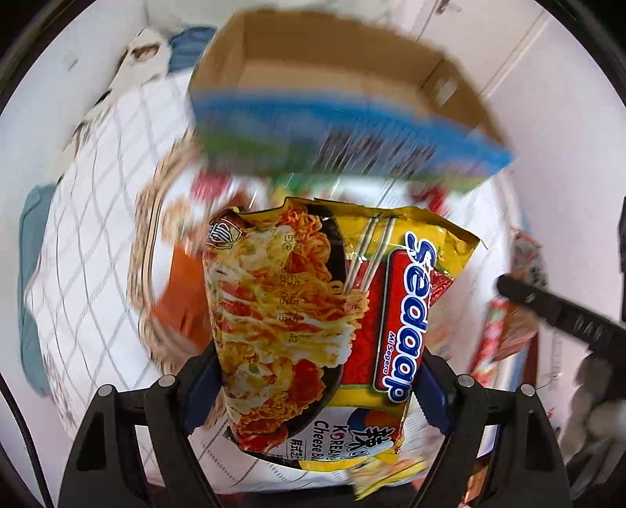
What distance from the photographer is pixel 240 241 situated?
0.273ft

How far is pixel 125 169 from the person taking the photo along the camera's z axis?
10.19 inches

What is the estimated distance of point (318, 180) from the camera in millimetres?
271

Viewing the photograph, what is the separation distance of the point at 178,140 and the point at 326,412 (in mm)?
363

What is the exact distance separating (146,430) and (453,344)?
354 mm

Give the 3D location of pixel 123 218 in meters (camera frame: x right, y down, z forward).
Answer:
(-0.258, -0.062, 0.244)

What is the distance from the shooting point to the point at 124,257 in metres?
0.227

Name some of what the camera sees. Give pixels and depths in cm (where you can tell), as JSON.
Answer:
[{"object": "orange bag", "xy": [188, 296]}, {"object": "open cardboard box", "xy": [333, 78]}, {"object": "yellow Sedaap noodle packet", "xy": [313, 324], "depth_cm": 8.2}]

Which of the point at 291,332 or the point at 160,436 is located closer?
the point at 160,436

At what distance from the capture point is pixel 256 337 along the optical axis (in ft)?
0.271

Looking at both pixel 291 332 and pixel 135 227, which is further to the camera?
pixel 135 227

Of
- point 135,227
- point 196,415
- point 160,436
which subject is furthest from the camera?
point 135,227

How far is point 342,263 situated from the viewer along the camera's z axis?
0.266 feet

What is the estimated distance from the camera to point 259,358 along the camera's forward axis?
83 millimetres

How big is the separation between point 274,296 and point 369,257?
3.5 cm

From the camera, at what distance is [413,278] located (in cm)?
8.2

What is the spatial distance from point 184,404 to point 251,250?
0.197 feet

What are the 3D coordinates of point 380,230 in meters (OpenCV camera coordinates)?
(0.023, -0.012, 0.081)
